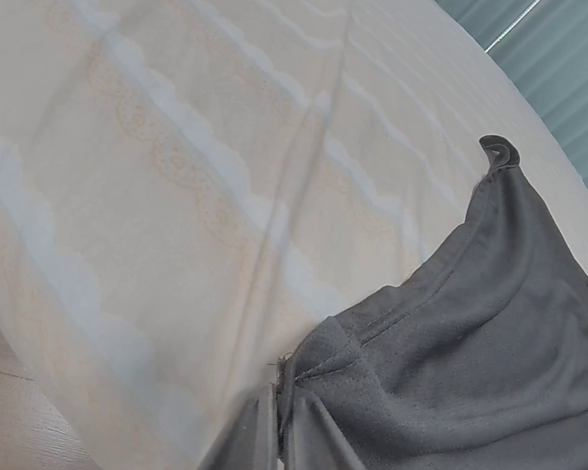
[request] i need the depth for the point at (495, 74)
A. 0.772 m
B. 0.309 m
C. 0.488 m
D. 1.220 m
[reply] A
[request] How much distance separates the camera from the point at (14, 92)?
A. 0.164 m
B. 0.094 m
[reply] B
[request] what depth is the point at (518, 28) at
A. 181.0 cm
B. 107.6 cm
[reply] B
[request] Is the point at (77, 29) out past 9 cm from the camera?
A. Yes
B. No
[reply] A
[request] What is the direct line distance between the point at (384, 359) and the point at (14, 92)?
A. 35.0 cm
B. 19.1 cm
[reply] B
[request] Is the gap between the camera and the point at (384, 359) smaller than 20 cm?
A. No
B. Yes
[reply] B
